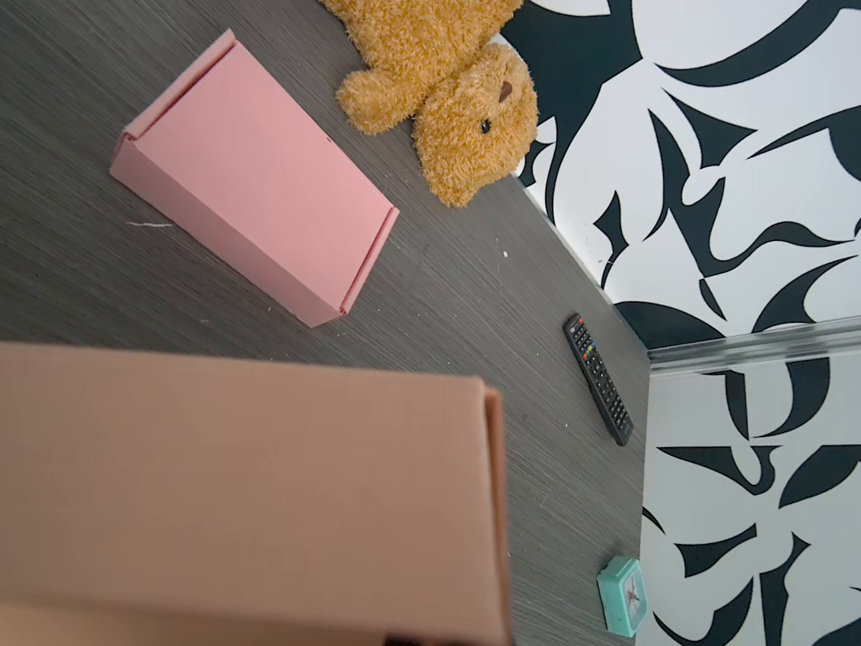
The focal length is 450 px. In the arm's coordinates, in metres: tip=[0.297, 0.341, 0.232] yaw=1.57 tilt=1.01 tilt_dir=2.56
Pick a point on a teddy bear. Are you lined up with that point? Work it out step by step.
Teddy bear: at (421, 14)
Spot straight below the gripper: (181, 509)
Offset right in the image ≈ 0.104 m
Offset up in the image ≈ 0.363 m
Image right, in the arm's axes = (cos(yaw), sin(yaw)) = (cos(1.57), sin(1.57)) = (0.001, 1.000)
Image up, in the arm's axes = (-sin(yaw), cos(yaw)) = (-1.000, 0.001)
Move = offset right · image right + offset up · image up = 0.104 · (0.001, 1.000) + 0.363 · (-1.000, 0.001) = (-0.363, 0.104) m
Target = tip + move = (0.297, 0.341) + (-0.363, 0.104) = (-0.066, 0.445) m
Length of the move = √((-0.363)² + 0.104²) = 0.378 m
Lined up (within 0.02 m)? 0.378 ≥ 0.02, so no
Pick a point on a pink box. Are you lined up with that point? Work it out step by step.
Pink box: at (226, 156)
Spot straight below the gripper: (181, 509)
Offset right in the image ≈ -0.017 m (measured parallel to the ground, though from here the point appears right of the landing spot)
Offset up in the image ≈ 0.187 m
Image right, in the arm's axes = (cos(yaw), sin(yaw)) = (cos(1.57), sin(1.57)) = (0.001, 1.000)
Image up, in the arm's axes = (-sin(yaw), cos(yaw)) = (-1.000, 0.001)
Move = offset right · image right + offset up · image up = -0.017 · (0.001, 1.000) + 0.187 · (-1.000, 0.001) = (-0.187, -0.017) m
Target = tip + move = (0.297, 0.341) + (-0.187, -0.017) = (0.110, 0.324) m
Length of the move = √((-0.187)² + (-0.017)²) = 0.188 m
Lined up (within 0.02 m)? 0.188 ≥ 0.02, so no
